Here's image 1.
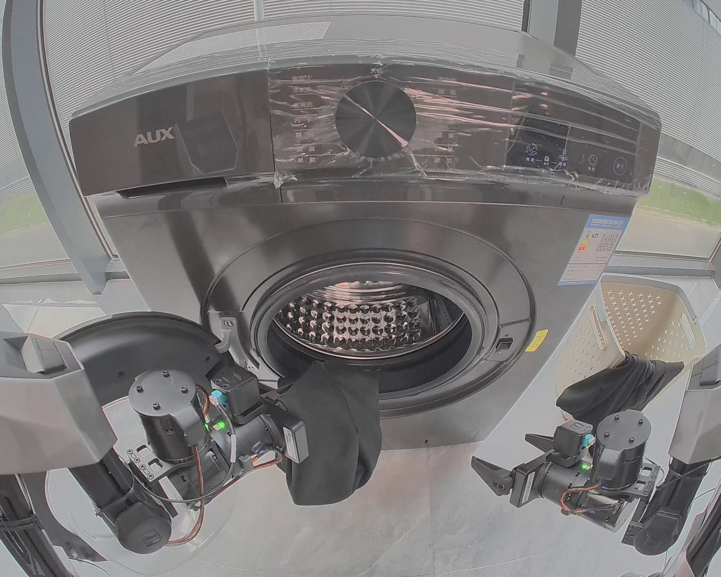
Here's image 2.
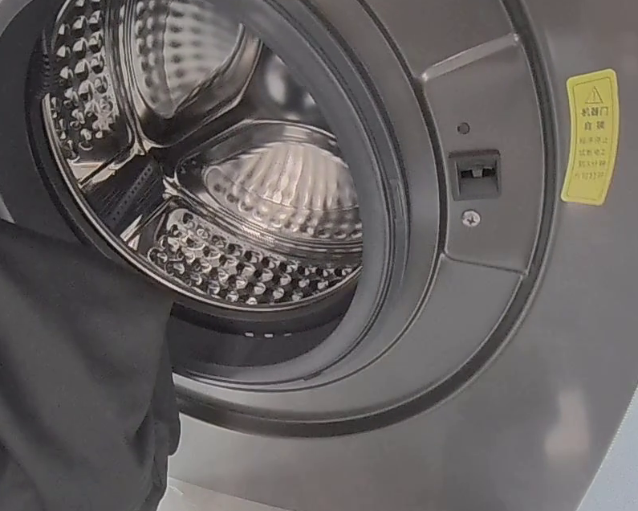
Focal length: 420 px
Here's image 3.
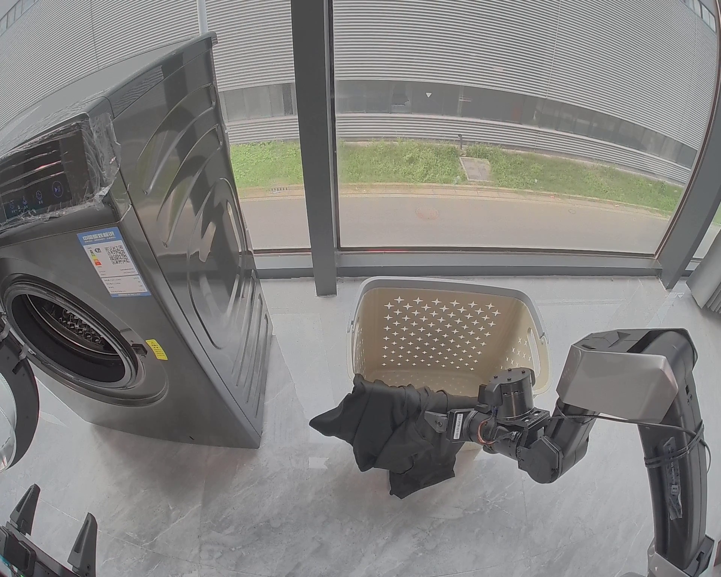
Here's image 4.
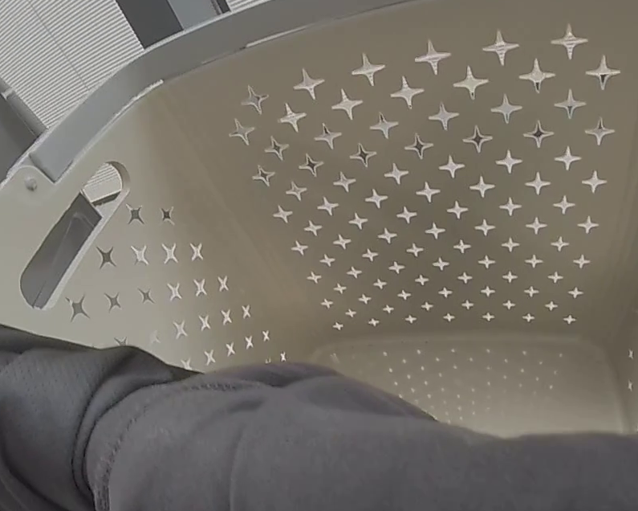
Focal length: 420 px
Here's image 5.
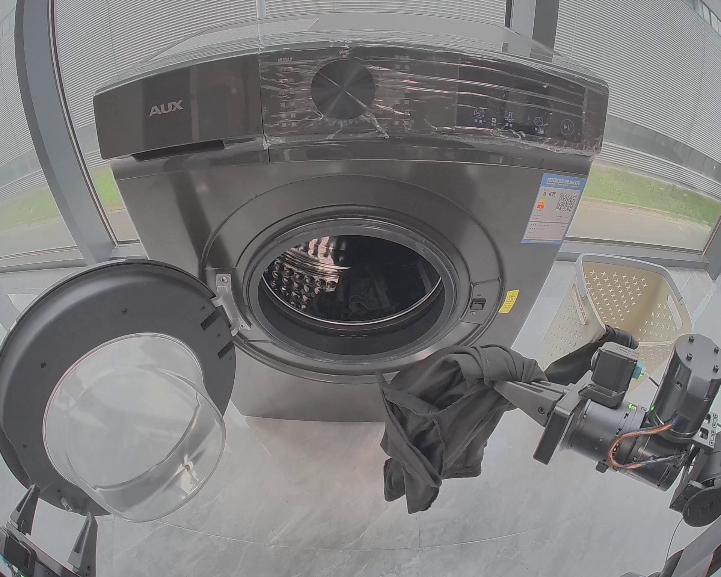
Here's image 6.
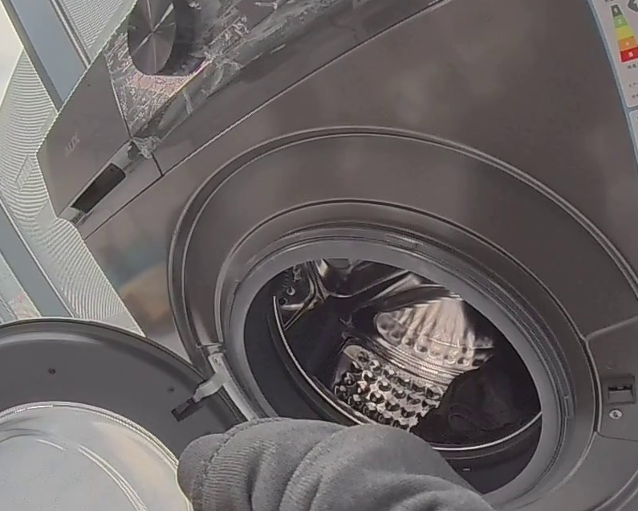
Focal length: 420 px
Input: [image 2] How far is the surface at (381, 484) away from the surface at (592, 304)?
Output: about 284 mm
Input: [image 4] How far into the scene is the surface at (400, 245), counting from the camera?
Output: about 361 mm
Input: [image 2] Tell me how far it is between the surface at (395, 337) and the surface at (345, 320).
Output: about 33 mm
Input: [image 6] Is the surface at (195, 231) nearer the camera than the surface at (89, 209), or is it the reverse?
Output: the surface at (195, 231)
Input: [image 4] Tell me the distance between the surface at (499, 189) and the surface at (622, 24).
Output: about 138 mm
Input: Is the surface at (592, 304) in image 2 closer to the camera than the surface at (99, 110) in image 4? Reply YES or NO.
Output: YES
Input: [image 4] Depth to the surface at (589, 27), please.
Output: about 200 mm
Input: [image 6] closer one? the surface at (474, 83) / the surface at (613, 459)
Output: the surface at (474, 83)
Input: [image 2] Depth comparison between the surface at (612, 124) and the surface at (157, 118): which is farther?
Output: the surface at (157, 118)
